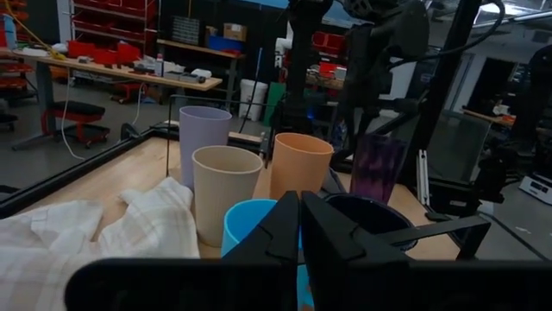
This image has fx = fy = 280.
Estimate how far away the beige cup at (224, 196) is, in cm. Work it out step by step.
True size ≈ 6.8 cm
Endpoints: (195, 196), (252, 196)
Size in the image = 252 - 195 = 57 px
Distance = focal length · true size / size in the image = 280 · 6.8 / 57 = 33.4 cm
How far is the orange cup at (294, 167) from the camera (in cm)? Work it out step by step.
True size ≈ 7.0 cm
Endpoints: (271, 164), (326, 171)
Size in the image = √((326 - 271)² + (171 - 164)²) = 55 px
Distance = focal length · true size / size in the image = 280 · 7.0 / 55 = 35.6 cm
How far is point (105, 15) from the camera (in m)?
4.19
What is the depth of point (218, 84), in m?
2.63
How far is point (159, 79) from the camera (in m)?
2.20
